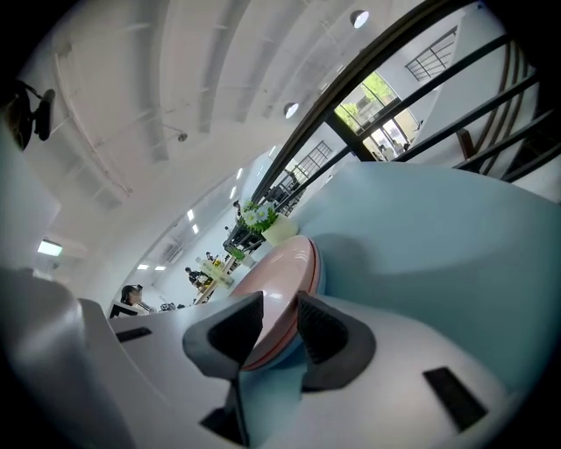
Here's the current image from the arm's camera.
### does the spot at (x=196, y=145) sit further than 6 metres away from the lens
No.

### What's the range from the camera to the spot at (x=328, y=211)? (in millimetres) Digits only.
319

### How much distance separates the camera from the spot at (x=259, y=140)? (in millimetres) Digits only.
3965

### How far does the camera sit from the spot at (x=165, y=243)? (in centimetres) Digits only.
408.6

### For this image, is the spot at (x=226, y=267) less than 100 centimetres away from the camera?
No.

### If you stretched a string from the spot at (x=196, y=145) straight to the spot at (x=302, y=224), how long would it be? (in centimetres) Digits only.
391.7

